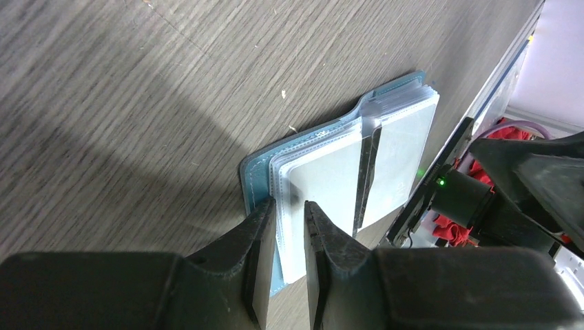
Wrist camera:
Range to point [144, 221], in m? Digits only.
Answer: 0.104
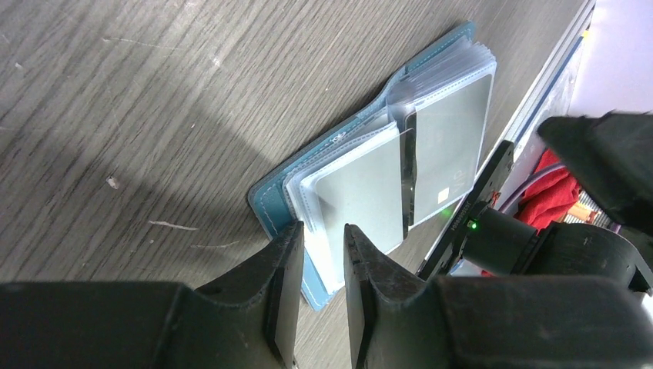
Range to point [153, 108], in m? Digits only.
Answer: 0.088
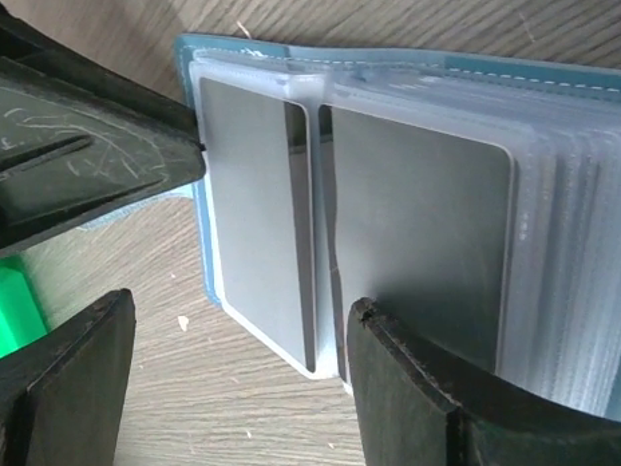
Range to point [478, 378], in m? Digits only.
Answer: 0.092
